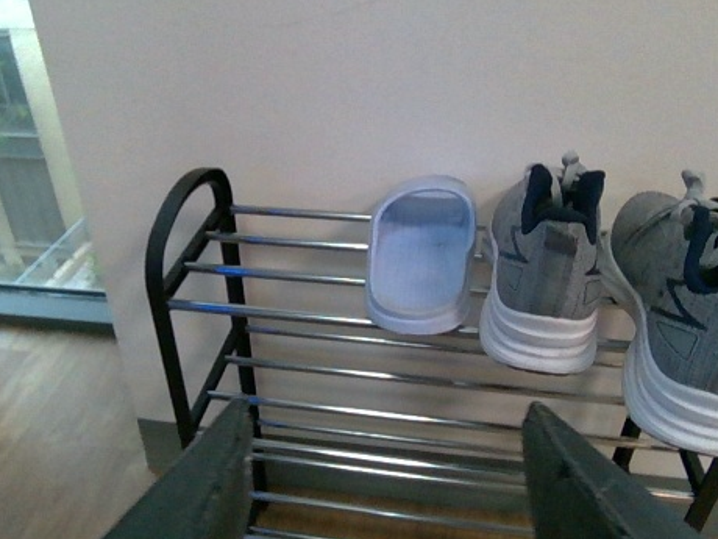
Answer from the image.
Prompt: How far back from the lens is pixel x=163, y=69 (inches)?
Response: About 24.3 inches

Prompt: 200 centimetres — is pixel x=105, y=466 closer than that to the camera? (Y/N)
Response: Y

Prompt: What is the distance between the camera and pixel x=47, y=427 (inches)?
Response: About 44.6 inches

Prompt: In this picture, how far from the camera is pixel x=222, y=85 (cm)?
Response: About 61.7 centimetres

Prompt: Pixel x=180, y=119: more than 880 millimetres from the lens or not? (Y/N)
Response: N

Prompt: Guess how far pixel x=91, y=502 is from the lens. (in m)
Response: About 0.986 metres

